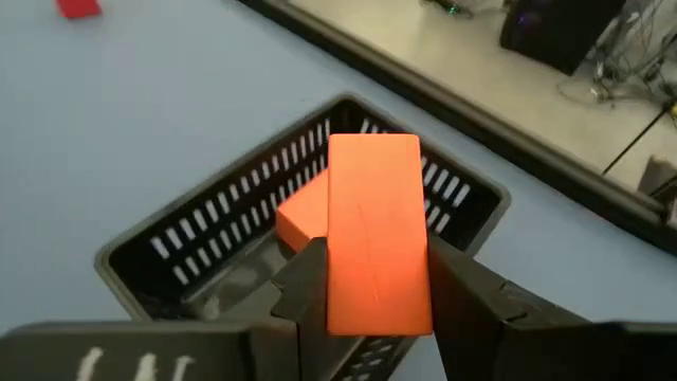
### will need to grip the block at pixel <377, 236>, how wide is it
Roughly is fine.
3 cm

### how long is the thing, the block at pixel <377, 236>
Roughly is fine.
6 cm

